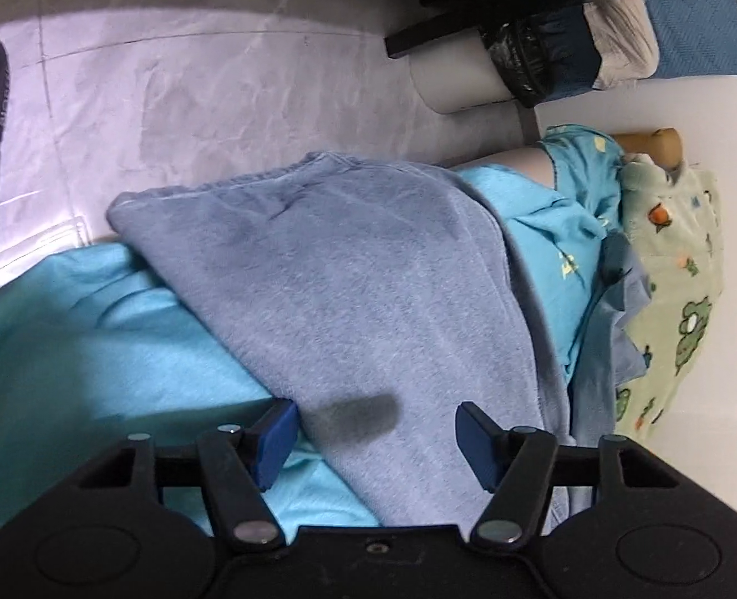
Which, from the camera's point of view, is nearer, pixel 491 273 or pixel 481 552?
pixel 481 552

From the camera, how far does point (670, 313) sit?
67.7cm

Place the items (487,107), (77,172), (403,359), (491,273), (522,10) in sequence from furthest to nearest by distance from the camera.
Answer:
(487,107) > (522,10) > (77,172) > (491,273) > (403,359)

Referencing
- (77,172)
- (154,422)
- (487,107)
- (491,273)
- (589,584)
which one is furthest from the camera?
(487,107)

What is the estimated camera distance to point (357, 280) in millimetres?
175

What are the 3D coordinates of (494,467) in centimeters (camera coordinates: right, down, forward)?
(3.3, 4.4, 9.9)

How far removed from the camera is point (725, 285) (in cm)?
98.7

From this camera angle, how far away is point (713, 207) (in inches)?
33.81

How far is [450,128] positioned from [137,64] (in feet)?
2.412

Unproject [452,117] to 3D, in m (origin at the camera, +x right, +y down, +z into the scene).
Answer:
(0.207, -0.454, 0.945)

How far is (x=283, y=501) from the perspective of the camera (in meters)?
0.131

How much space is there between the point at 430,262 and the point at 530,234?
0.177 meters

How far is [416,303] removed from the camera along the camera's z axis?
191mm

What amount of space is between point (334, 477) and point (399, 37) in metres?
0.852

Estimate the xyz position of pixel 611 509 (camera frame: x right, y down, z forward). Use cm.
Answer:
(4.3, 3.8, 5.8)

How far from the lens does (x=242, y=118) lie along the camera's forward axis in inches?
21.17

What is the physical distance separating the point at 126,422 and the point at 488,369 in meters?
0.180

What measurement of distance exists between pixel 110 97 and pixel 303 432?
1.591 ft

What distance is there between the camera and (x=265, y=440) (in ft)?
0.348

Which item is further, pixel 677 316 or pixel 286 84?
pixel 677 316

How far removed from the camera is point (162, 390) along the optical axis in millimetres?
124

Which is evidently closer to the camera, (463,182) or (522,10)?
(463,182)

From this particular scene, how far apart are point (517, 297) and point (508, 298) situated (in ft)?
0.099
